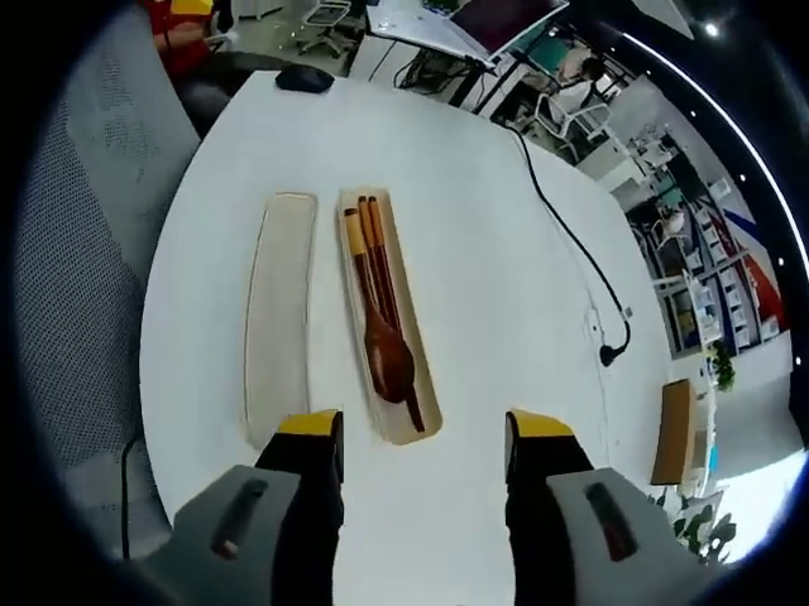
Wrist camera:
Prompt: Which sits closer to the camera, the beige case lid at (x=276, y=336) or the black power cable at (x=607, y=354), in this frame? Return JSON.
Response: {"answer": "beige case lid"}

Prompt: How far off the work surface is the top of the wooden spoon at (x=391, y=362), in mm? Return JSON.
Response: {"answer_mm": 22}

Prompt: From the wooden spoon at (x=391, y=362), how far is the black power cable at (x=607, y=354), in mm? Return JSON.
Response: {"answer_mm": 369}

